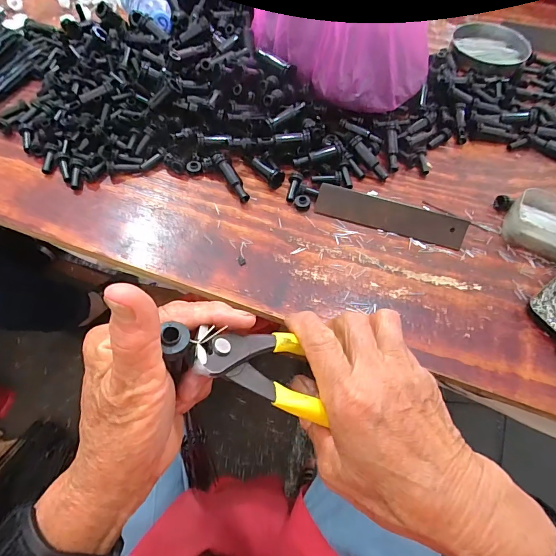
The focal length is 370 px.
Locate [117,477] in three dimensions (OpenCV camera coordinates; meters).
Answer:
(-0.082, 0.101, 0.190)

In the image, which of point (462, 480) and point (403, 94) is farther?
point (403, 94)

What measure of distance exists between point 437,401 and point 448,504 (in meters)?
0.053

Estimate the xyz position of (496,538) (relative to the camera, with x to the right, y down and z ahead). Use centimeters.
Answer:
(10.8, 12.8, 18.4)

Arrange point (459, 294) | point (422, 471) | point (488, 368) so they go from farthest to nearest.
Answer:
point (459, 294) → point (488, 368) → point (422, 471)

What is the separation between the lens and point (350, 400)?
198mm

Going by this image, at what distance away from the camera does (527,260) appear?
16.88 inches

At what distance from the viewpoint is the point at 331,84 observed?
0.478 m

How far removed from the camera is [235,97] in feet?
1.599

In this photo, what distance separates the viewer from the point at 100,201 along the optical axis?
443mm

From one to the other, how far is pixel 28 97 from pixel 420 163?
1.789 feet

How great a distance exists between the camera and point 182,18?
56.0cm

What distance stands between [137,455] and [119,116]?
43.8cm

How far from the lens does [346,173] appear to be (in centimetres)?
47.5

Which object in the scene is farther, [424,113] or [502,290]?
[424,113]

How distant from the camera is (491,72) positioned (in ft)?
1.948

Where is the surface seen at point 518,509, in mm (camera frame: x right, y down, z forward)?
(126, 122, 196)

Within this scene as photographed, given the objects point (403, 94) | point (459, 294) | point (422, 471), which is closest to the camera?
point (422, 471)

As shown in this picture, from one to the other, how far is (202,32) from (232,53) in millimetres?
56

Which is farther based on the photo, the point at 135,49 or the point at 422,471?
the point at 135,49

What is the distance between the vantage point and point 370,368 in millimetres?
216

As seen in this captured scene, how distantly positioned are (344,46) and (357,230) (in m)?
0.219

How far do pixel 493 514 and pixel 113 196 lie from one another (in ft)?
1.496
